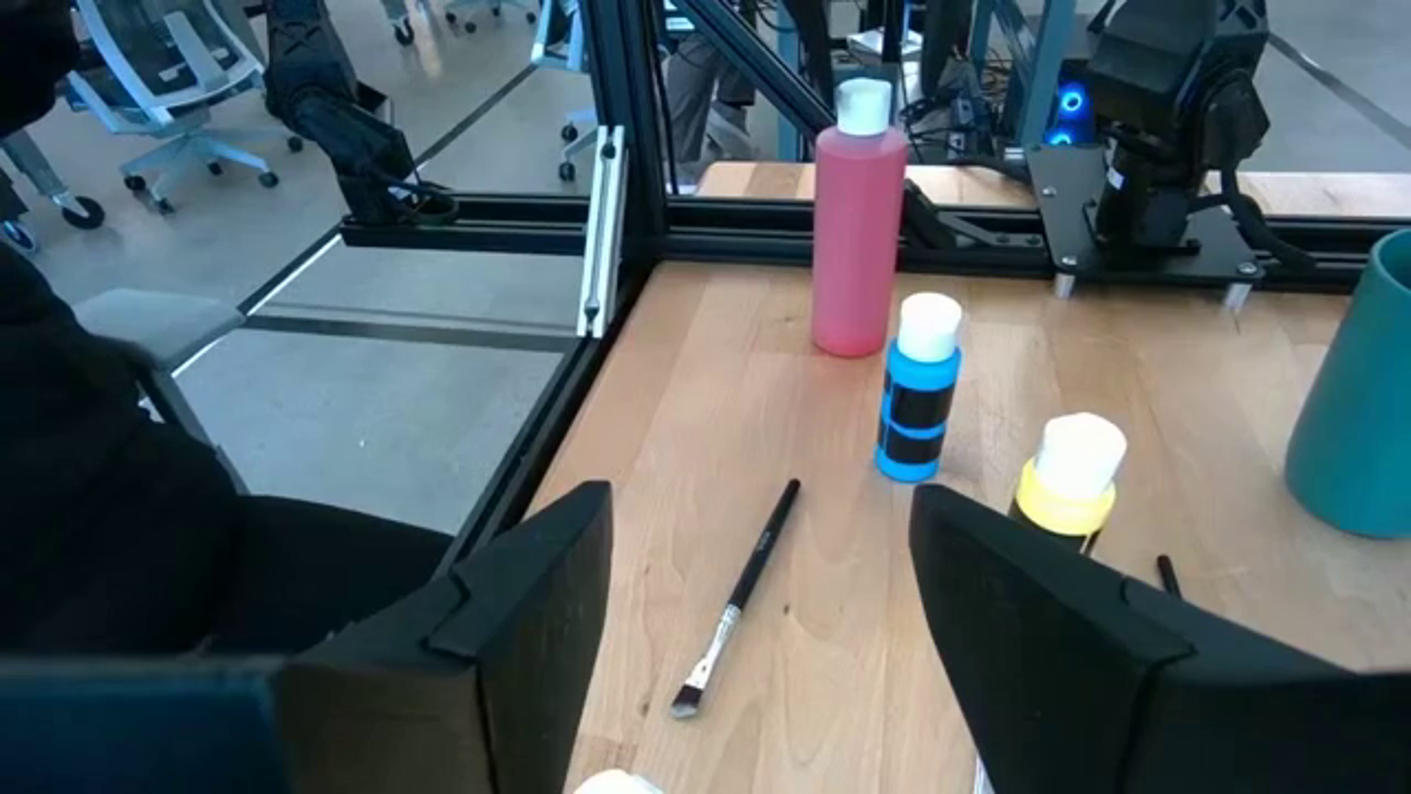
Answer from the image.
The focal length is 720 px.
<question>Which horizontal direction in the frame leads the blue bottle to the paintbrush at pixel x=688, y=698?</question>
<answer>left</answer>
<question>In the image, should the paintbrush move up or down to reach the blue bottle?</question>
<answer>up</answer>
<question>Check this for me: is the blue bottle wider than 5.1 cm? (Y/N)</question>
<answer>N</answer>
